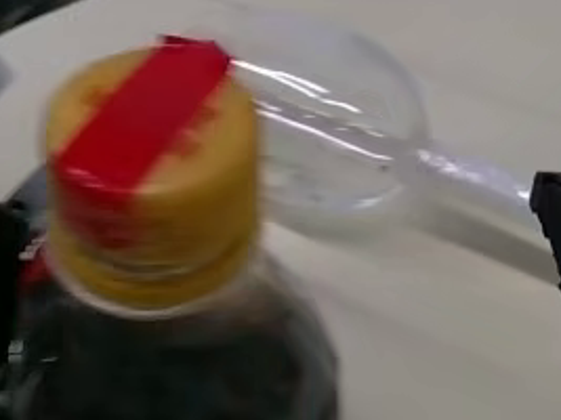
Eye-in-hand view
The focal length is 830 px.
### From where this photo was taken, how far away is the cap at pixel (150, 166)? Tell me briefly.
103mm.

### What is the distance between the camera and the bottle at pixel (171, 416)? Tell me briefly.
About 133mm.

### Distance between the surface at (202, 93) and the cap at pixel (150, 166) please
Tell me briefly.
Looks like 15mm.

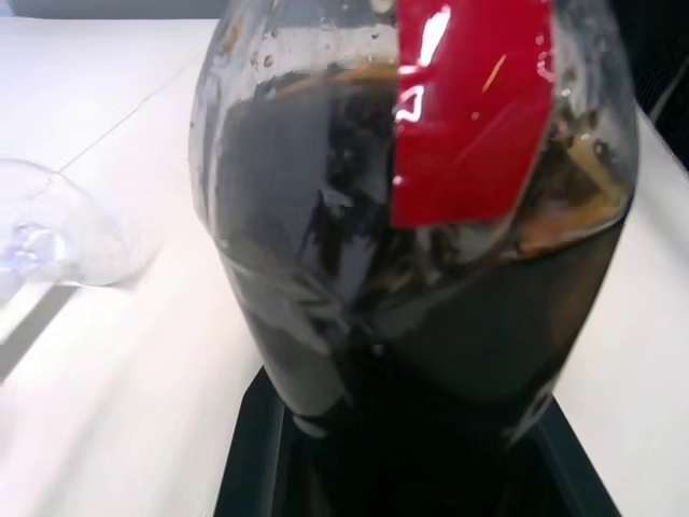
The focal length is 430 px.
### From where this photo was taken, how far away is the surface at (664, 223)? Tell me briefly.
230mm.

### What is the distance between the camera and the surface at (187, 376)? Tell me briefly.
About 172mm.

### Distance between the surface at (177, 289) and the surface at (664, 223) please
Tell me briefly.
Looks like 262mm.

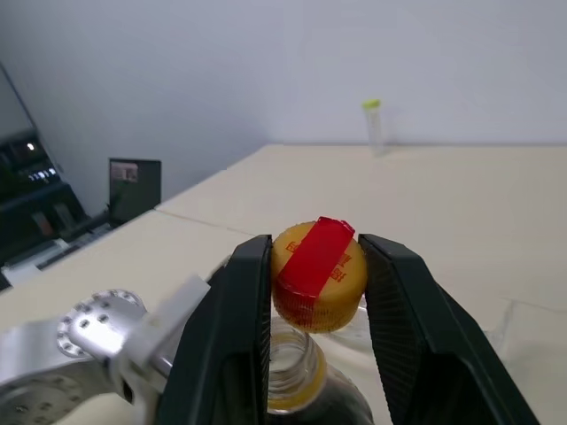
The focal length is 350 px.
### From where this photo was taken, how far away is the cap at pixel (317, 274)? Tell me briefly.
85mm.

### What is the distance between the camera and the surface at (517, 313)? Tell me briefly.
About 305mm.

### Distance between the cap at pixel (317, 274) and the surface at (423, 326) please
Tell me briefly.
Looks like 29mm.

